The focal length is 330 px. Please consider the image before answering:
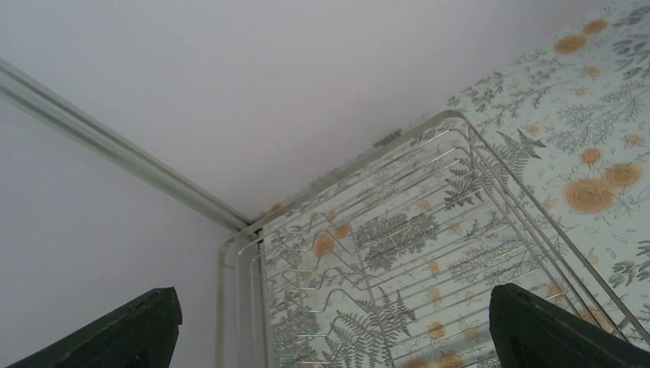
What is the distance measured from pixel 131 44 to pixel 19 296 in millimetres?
306

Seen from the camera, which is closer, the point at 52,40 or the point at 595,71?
the point at 52,40

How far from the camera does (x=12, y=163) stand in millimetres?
371

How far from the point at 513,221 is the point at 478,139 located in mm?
145

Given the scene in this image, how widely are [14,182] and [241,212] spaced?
0.365 meters

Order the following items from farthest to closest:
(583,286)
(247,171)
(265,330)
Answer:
(247,171) → (265,330) → (583,286)

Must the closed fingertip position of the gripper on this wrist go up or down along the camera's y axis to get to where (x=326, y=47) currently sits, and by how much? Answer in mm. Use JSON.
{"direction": "up", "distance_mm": 227}

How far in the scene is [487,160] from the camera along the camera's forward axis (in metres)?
0.475

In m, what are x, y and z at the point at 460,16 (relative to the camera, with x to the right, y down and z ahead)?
(0.194, -0.241, 0.476)

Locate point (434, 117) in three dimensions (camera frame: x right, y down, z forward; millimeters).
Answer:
(186, -112, 568)

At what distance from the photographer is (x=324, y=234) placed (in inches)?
22.23

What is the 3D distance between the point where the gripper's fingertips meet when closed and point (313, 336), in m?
0.423

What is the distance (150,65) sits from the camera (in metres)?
0.440

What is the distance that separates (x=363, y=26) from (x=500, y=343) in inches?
17.84

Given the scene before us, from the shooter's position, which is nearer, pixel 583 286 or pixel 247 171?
pixel 583 286

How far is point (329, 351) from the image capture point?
1.483 ft

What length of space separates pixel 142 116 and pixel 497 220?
1.705 ft

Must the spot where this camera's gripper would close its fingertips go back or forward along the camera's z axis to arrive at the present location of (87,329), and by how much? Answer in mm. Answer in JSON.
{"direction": "back", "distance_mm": 28}

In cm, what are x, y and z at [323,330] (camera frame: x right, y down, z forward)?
(-0.4, 21.1, 47.2)

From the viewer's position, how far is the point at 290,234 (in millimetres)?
608

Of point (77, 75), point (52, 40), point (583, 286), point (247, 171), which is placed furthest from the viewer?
point (247, 171)

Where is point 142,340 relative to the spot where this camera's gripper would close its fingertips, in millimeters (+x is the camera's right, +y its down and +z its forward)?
(-45, 3, -18)

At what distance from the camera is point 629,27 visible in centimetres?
46.6

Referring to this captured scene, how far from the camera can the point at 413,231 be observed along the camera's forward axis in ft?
1.571

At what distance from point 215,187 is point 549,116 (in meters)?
0.552

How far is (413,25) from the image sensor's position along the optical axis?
472 millimetres

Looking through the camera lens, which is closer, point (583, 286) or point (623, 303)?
point (623, 303)
